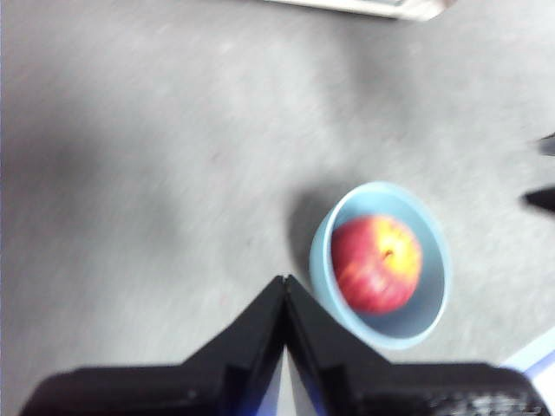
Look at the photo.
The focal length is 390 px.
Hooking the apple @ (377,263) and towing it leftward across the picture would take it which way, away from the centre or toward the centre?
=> Toward the centre.
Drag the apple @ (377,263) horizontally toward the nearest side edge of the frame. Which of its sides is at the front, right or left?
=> Right.
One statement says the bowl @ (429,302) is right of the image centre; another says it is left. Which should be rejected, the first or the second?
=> The second.
